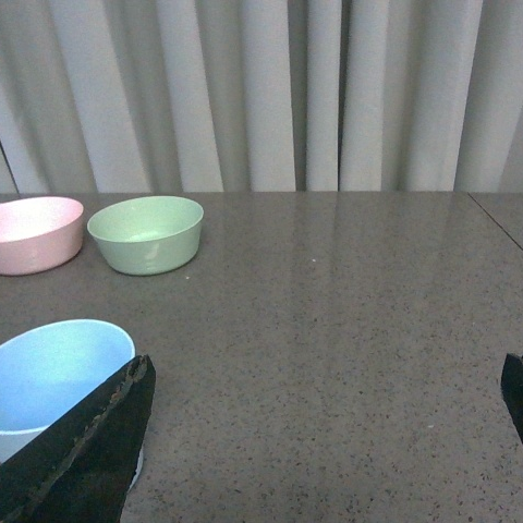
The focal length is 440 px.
- What's the spacing between the jaw tips and the green bowl near 132,250? Reply in plain English.
- Approximately 13.7 inches.
